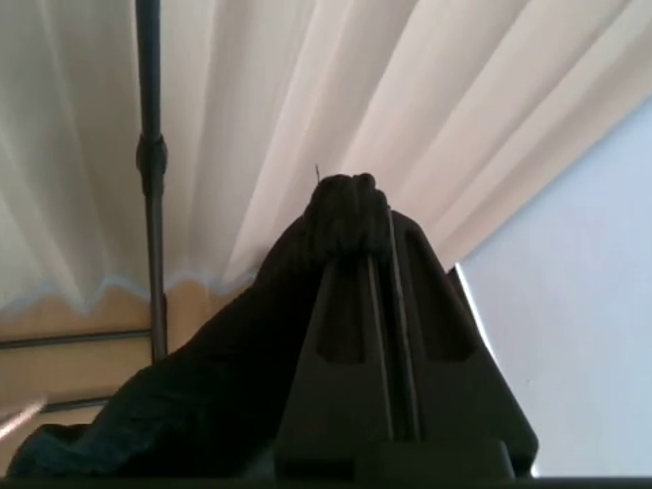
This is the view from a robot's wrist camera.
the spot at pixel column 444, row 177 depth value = 105 centimetres
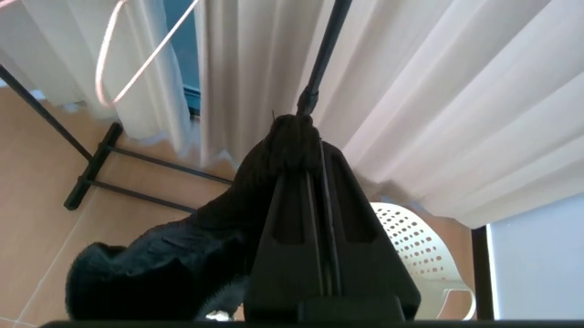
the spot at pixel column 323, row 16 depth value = 66 centimetres
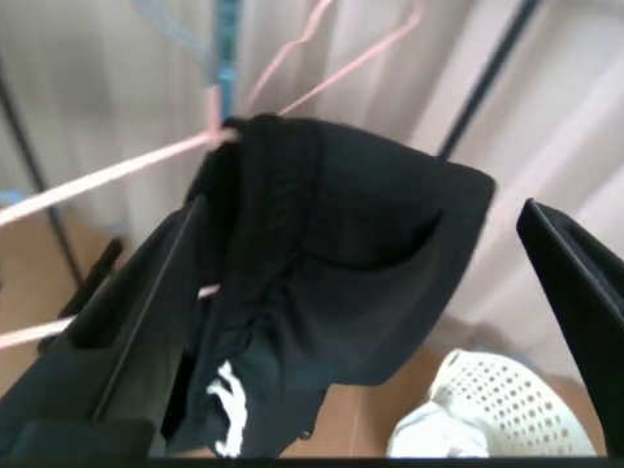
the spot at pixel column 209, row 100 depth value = 88 centimetres
